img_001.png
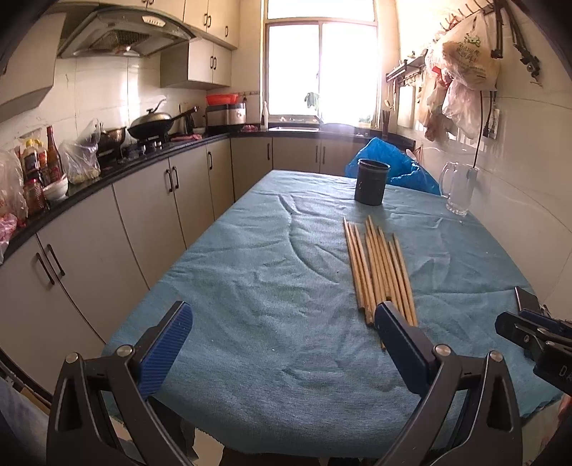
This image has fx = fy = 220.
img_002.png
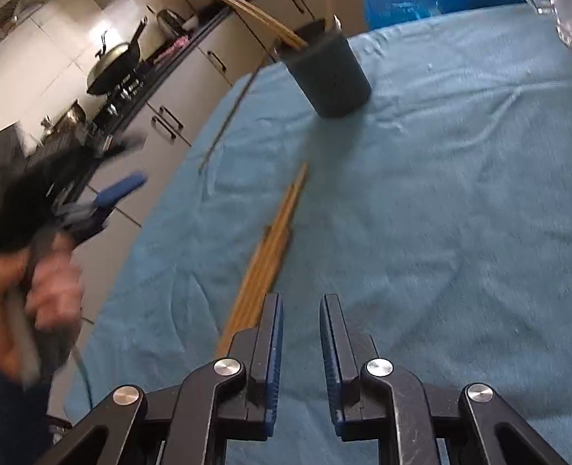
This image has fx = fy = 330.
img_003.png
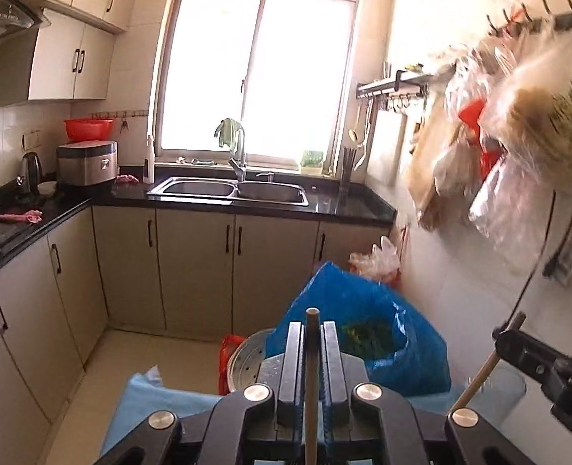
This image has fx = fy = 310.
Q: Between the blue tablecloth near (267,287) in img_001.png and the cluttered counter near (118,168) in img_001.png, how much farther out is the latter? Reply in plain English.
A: The distance from the camera to the cluttered counter near (118,168) in img_001.png exceeds that to the blue tablecloth near (267,287) in img_001.png by 0.458 m.
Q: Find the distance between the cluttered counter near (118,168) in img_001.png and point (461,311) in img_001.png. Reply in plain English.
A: Point (461,311) in img_001.png lies at a distance from the cluttered counter near (118,168) in img_001.png of about 1.179 m.
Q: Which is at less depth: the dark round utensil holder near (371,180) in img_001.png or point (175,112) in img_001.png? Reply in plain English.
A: Of the dark round utensil holder near (371,180) in img_001.png and point (175,112) in img_001.png, the camera is closer to the dark round utensil holder near (371,180) in img_001.png.
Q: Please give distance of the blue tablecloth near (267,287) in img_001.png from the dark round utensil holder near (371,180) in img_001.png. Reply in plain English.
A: The estimated distance from the dark round utensil holder near (371,180) in img_001.png to the blue tablecloth near (267,287) in img_001.png is 0.365 m.
